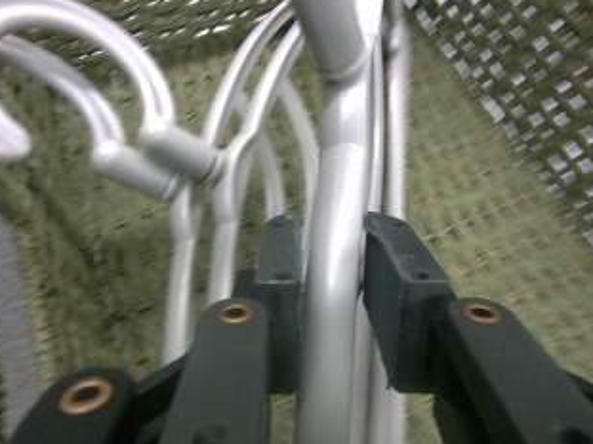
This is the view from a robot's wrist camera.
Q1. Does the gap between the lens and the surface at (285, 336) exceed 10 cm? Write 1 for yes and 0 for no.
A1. 0

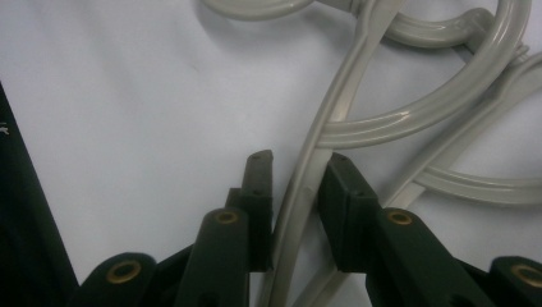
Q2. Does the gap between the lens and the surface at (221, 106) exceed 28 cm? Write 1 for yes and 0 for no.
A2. 0

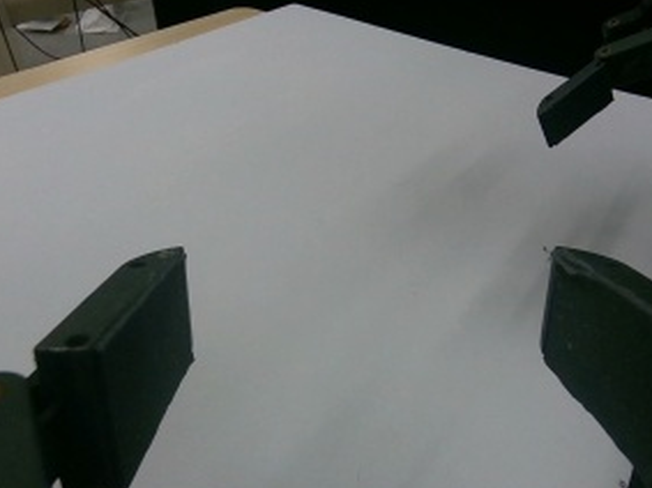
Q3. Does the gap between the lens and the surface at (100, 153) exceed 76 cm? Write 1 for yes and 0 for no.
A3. 0

